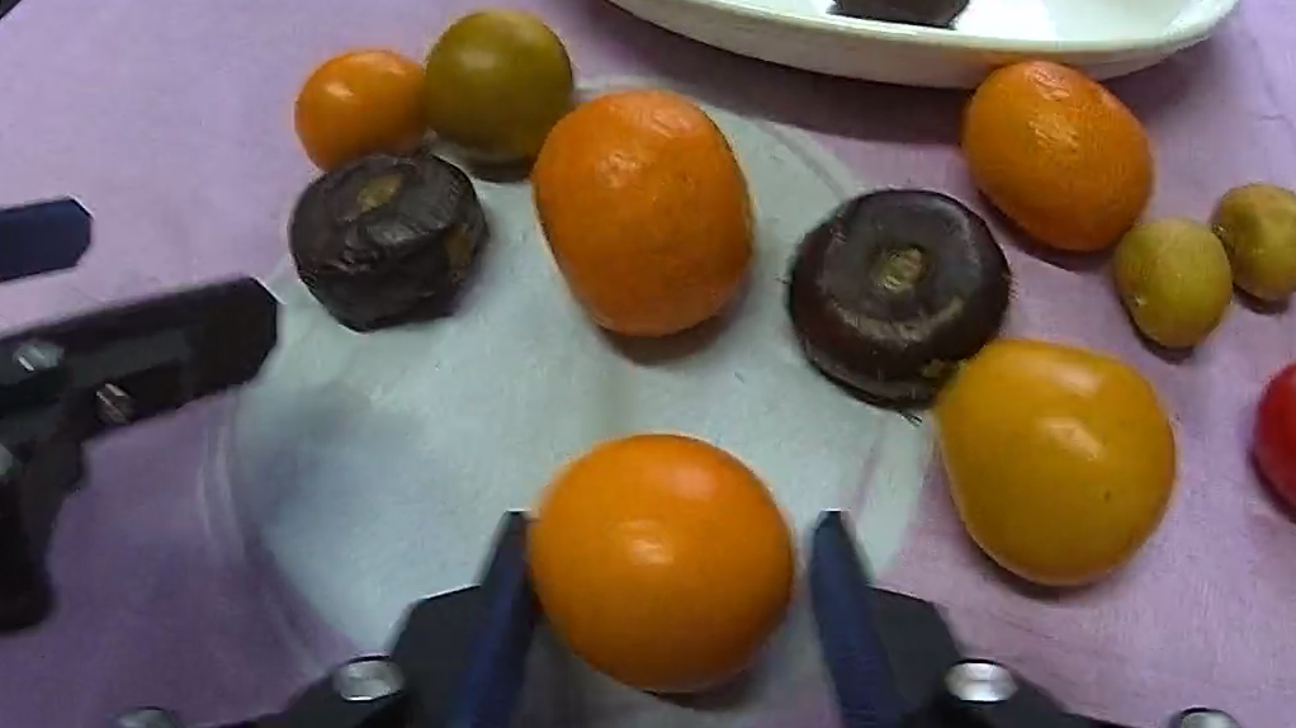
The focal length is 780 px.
Is the white plate @ 1056,1 found to the left or right of the orange @ 656,546 in this wrist-cam image?
Answer: right
Is the dark chestnut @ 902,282 positioned on the right or on the left of the orange @ 656,546, as seen in the image?
Answer: right
Would a finger opening of 0.02 m be too small for the orange @ 656,546? True or false?
Answer: true
which way does the white plate @ 1056,1 move in the image to get to the orange @ 656,546, up or down?
Answer: down
From the camera's viewpoint, does the white plate @ 1056,1 sit closer or farther than the dark chestnut?
Answer: farther
Which way does the white plate @ 1056,1 need to move relative to the camera to reach the orange @ 656,546, farther or closer?
Answer: closer
relative to the orange @ 656,546, is the dark chestnut down or up in the photo
Answer: up
